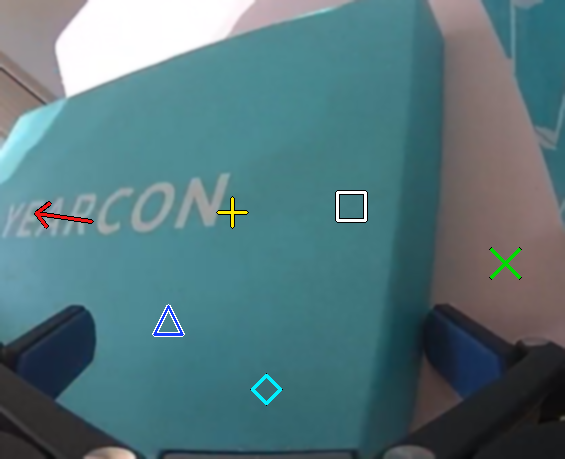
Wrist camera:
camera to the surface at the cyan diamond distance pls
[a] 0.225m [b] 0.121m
b
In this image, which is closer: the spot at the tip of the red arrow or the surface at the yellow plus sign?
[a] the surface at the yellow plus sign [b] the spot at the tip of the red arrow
a
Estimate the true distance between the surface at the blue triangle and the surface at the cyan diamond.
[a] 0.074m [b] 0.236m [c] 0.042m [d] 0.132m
c
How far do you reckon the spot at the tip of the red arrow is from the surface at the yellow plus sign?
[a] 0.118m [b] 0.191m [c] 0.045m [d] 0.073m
a
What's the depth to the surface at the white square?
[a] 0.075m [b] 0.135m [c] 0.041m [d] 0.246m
b
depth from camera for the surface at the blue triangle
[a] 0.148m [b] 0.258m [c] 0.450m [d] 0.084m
a
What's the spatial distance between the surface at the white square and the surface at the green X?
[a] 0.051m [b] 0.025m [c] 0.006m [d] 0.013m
a
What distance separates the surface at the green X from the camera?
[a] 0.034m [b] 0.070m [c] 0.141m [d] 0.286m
c
